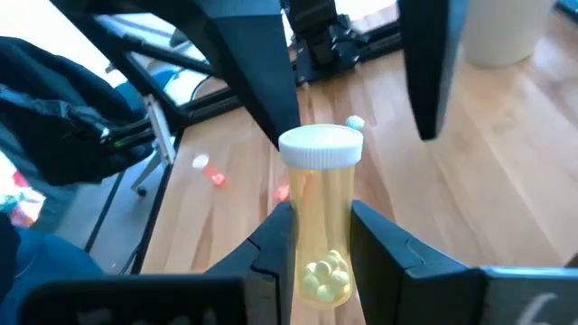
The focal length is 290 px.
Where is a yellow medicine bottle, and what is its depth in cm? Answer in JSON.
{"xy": [320, 147], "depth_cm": 8.5}
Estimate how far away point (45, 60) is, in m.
1.188
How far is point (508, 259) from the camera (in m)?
0.291
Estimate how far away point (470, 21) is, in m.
0.411
